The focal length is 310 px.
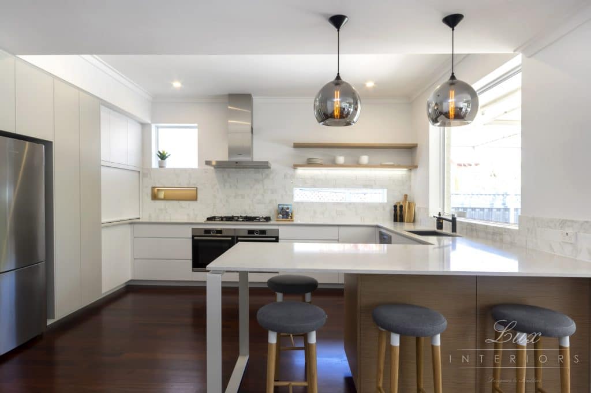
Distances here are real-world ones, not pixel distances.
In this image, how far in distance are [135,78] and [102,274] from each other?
2.46m

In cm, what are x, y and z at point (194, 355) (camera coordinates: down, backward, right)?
(125, -241, -79)

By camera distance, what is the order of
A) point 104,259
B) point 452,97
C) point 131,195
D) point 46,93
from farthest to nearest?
1. point 131,195
2. point 104,259
3. point 46,93
4. point 452,97

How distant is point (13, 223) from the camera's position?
2.45 m

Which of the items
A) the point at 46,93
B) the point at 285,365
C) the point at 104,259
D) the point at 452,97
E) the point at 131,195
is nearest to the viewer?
the point at 452,97

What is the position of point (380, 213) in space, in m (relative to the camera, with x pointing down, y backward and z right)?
(0.25, -4.66, 1.28)

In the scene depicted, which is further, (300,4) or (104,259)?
(104,259)

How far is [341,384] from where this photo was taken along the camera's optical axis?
204 centimetres

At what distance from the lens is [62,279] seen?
9.73ft

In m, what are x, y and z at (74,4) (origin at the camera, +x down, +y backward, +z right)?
(-1.14, -1.83, -1.31)

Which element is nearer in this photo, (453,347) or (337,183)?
(453,347)

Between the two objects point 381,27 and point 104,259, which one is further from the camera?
point 104,259

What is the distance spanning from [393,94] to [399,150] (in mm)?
824

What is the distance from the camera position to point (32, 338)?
8.73 feet

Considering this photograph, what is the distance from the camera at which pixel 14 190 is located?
8.04ft

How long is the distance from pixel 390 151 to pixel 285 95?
1.78 metres

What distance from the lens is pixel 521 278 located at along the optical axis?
1.75 m

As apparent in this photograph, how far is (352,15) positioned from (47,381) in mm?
3130

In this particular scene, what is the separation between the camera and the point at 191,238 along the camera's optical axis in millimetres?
4191

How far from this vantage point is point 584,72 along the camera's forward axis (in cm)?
182

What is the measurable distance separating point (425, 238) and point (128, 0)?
274 centimetres

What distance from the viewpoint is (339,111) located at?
1.85 meters

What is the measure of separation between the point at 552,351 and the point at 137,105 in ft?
16.2
